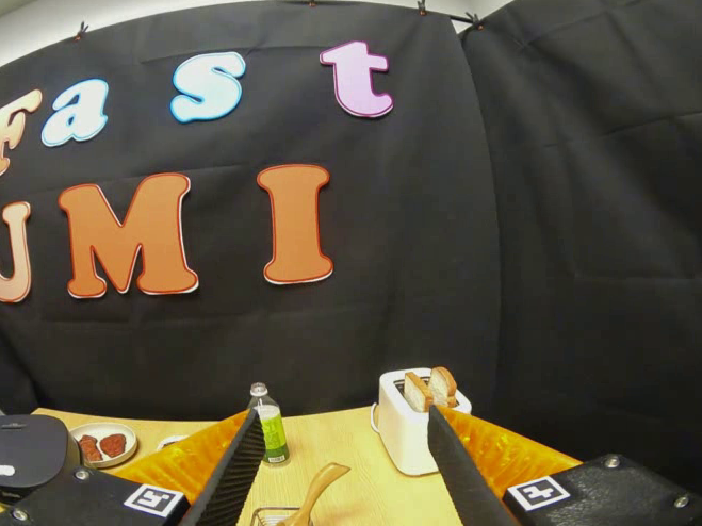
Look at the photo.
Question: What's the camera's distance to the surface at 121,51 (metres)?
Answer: 0.625m

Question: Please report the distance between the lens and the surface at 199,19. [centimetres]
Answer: 67.0cm

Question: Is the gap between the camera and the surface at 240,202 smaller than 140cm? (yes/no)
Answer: yes

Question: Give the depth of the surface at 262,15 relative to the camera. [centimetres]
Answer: 71.2cm

